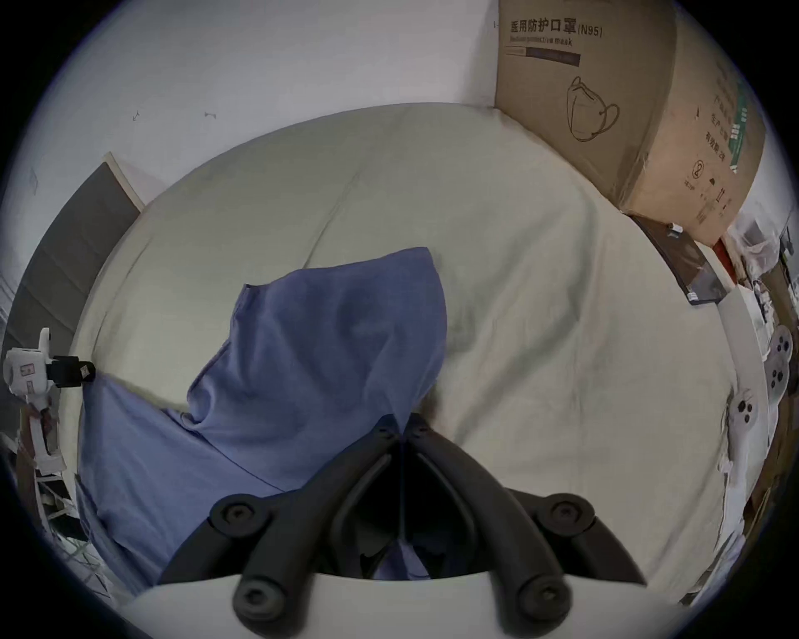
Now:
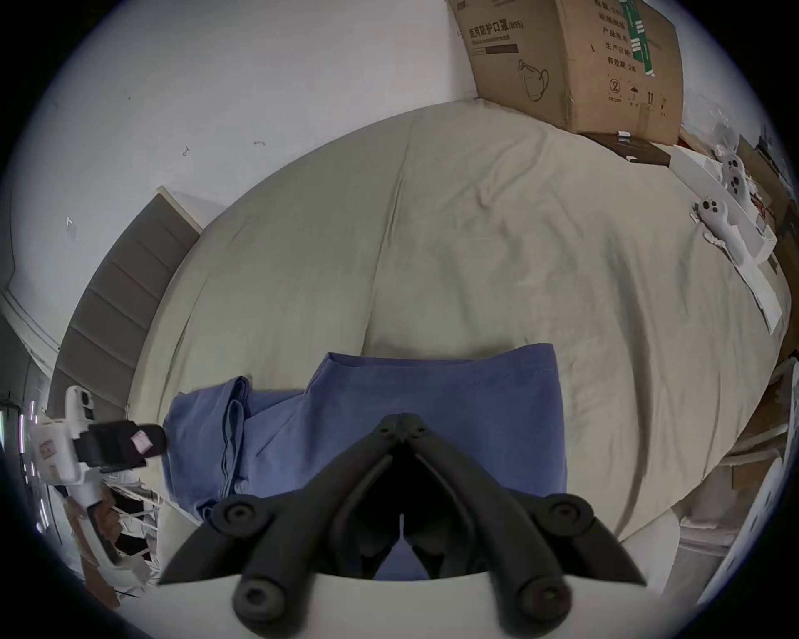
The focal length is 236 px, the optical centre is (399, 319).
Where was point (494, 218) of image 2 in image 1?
hidden
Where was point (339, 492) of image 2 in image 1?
on the gripper
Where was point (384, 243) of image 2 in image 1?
[232, 467]
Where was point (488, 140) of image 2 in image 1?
[501, 196]
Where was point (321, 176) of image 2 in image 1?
[236, 193]
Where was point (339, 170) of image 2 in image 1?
[257, 189]
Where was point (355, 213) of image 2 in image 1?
[215, 336]
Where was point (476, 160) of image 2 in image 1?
[465, 255]
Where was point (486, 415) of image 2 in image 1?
out of view
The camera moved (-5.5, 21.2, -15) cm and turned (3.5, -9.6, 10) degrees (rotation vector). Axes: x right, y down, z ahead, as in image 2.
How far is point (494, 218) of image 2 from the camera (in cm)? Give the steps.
In image 1: hidden, so can't triangulate
Depth ~ 23.9 cm
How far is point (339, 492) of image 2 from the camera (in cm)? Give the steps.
In image 1: it moves with the camera, so can't triangulate
Depth ~ 5.2 cm
